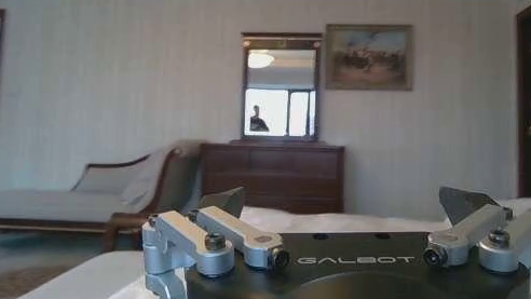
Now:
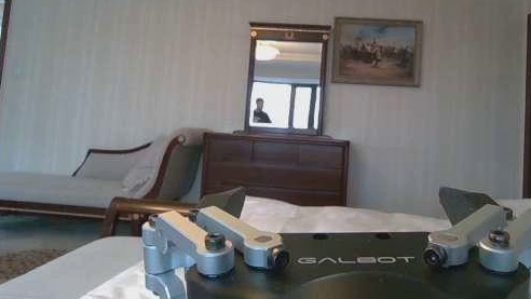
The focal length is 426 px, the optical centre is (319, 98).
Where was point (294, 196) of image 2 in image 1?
[291, 204]
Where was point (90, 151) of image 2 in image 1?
[88, 166]
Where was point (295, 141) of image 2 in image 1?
[291, 149]
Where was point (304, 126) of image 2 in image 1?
[300, 133]
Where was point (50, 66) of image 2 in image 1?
[46, 83]
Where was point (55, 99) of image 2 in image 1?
[52, 116]
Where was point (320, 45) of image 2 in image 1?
[312, 52]
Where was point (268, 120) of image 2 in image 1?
[265, 127]
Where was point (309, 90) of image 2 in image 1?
[303, 97]
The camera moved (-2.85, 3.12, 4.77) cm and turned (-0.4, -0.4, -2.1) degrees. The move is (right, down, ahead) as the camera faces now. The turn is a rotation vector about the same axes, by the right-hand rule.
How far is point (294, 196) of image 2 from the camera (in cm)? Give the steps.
Same point in image 1: (291, 204)
Lens distortion: small
Corrected for the turn = (291, 204) rotated by (0.4, 0.4, 2.1) degrees = (290, 200)
Parallax in x = 290 - 294 = -4 px, too small to triangulate
Depth by eye ≈ 330.5 cm
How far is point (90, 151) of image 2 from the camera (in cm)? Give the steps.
Same point in image 1: (88, 166)
Lens distortion: small
Corrected for the turn = (88, 166) rotated by (0.4, 0.4, 2.1) degrees = (90, 154)
Parallax in y = 154 - 151 = 3 px, too small to triangulate
Depth by eye ≈ 377.1 cm
